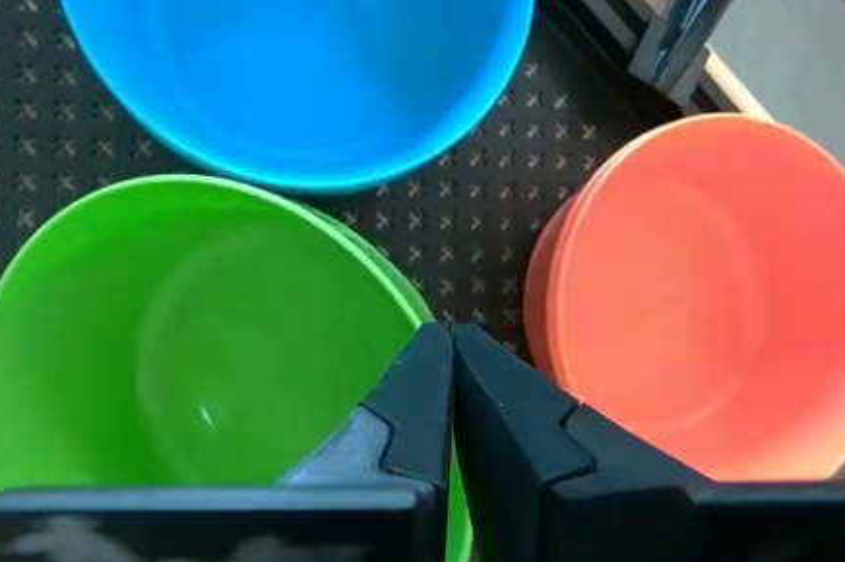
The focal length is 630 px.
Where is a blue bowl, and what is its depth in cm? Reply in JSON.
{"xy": [301, 31], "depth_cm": 20.9}
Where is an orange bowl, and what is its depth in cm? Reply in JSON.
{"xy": [710, 295], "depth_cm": 22.9}
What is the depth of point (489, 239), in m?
0.23
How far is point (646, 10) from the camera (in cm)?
22.3
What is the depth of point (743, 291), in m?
0.23
